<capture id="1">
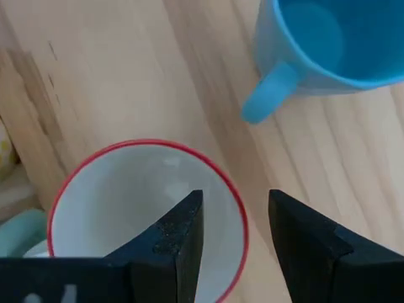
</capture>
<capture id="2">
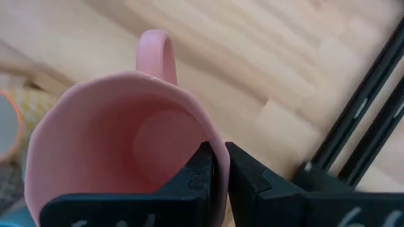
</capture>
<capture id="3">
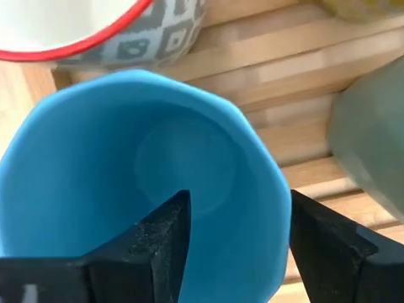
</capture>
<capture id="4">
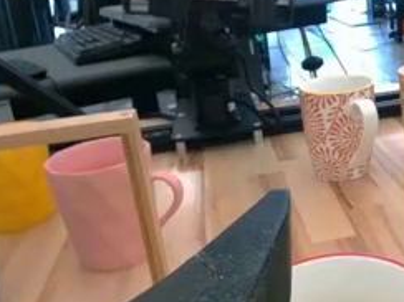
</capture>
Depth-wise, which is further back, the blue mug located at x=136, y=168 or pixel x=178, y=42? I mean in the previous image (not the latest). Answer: the blue mug located at x=136, y=168
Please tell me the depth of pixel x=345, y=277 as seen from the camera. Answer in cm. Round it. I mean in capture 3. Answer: I'd estimate 6 cm.
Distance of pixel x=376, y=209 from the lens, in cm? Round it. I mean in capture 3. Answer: Pixel x=376, y=209 sits about 17 cm away.
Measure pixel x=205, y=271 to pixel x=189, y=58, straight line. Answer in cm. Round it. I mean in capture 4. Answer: It comes to 66 cm.
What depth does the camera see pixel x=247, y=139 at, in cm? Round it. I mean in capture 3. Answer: It's roughly 7 cm from the lens.
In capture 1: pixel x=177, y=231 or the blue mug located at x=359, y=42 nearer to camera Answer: Closer: pixel x=177, y=231
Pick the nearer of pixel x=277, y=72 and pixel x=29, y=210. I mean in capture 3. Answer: The closer one is pixel x=29, y=210.
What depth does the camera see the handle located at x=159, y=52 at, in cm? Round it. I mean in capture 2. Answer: Maybe 11 cm.
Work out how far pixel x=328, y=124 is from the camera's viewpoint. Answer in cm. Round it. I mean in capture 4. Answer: I'd say 56 cm.
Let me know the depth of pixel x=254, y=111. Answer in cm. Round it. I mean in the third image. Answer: It's 17 cm away.
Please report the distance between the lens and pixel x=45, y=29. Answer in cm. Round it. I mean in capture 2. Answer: Maybe 31 cm.
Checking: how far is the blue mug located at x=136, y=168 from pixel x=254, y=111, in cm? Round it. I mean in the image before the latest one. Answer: Somewhere around 8 cm.
